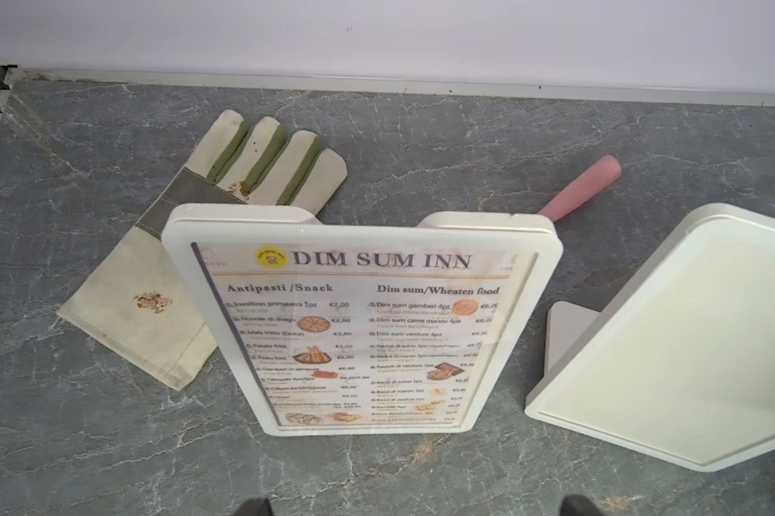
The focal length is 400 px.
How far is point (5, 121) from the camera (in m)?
0.413
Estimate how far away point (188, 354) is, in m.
0.344
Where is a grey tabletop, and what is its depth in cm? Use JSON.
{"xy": [14, 437], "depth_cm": 31.6}
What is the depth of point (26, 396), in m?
0.327
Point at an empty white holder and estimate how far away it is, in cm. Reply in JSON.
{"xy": [700, 337], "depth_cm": 23.0}
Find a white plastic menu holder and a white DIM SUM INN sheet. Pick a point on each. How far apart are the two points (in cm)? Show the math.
White plastic menu holder: pixel (363, 232), depth: about 16.7 cm
White DIM SUM INN sheet: pixel (363, 337), depth: about 22.3 cm
Offset across the image: about 4.6 cm
Depth offset = 22.3 - 16.7 = 5.6 cm
Total distance = sqrt(offset across the image^2 + depth offset^2) = sqrt(4.6^2 + 5.6^2) = 7.2 cm
